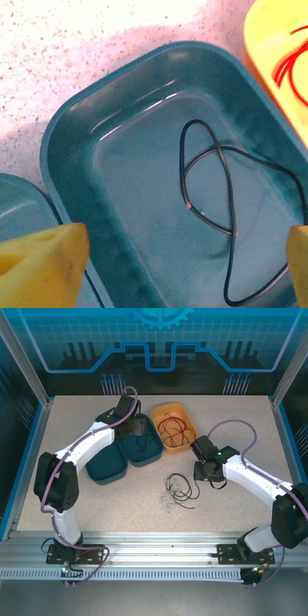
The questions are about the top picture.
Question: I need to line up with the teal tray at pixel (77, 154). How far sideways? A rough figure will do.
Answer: 9 cm to the left, approximately.

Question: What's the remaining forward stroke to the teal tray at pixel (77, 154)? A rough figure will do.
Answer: Still 13 cm.

